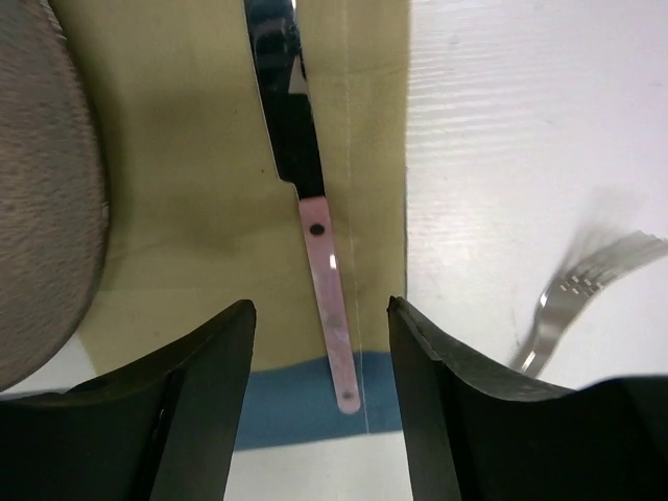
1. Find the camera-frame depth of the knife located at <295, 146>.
Approximately 6.1in.
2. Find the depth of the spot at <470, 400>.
Approximately 2.4in.
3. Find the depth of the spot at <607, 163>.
Approximately 6.7in.
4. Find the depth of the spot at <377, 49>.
Approximately 5.6in.
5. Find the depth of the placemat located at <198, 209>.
Approximately 6.4in.
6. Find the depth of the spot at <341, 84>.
Approximately 5.7in.
